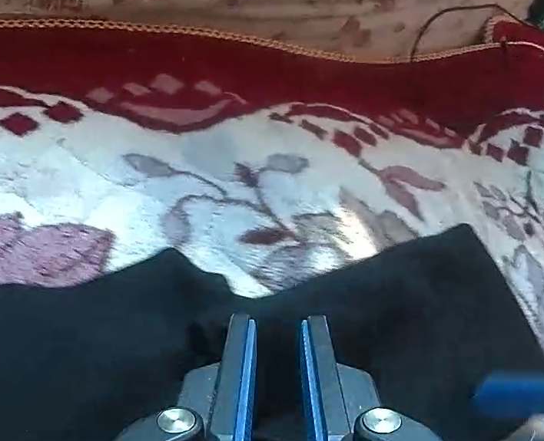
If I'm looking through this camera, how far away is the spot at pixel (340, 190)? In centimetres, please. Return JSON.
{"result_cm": 31.0}
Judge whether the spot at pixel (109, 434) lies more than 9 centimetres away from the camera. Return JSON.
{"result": true}
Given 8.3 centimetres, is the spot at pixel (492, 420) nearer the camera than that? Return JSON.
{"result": false}
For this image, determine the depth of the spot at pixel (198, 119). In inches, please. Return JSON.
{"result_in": 12.5}
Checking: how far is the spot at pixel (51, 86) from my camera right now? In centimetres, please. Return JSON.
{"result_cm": 28.3}
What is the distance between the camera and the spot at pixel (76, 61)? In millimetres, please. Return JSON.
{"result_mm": 311}
